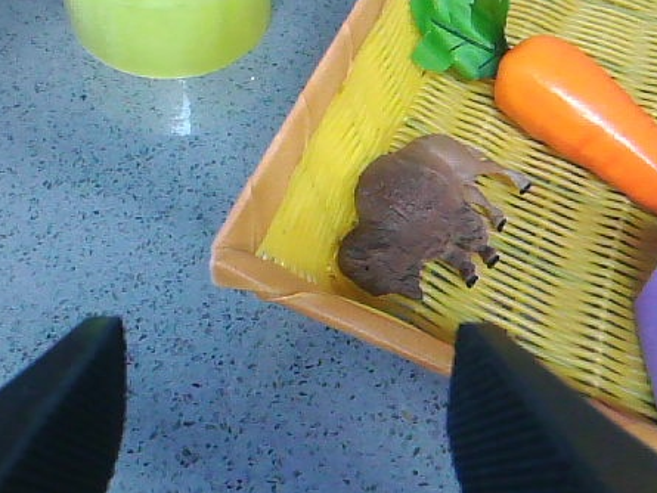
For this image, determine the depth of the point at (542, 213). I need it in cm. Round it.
32 cm, roughly.

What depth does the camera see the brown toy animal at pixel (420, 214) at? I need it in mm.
That's 280 mm.

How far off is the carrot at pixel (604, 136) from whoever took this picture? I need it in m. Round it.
0.32 m.

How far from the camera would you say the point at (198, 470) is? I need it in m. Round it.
0.27 m.

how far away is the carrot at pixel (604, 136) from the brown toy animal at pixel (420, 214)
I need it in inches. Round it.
The distance is about 4 in.

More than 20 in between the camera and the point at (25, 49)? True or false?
False

